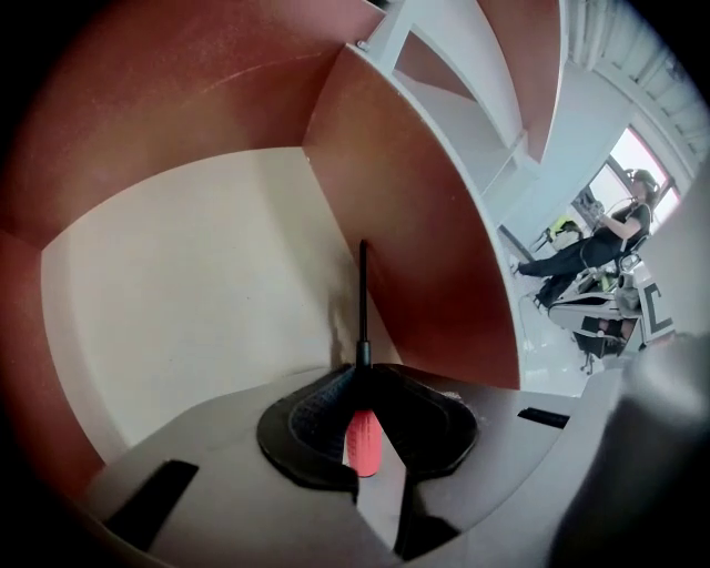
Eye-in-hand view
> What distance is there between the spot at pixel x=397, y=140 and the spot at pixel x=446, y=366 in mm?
137
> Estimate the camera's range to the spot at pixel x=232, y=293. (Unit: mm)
86
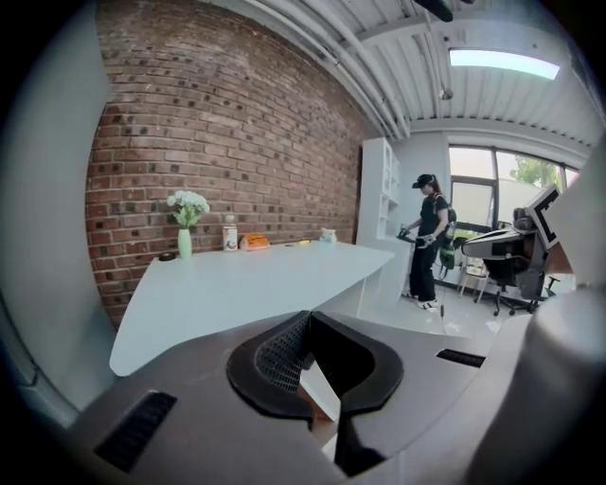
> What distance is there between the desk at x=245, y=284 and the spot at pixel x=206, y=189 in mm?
546
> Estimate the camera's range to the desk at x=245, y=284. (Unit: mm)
395
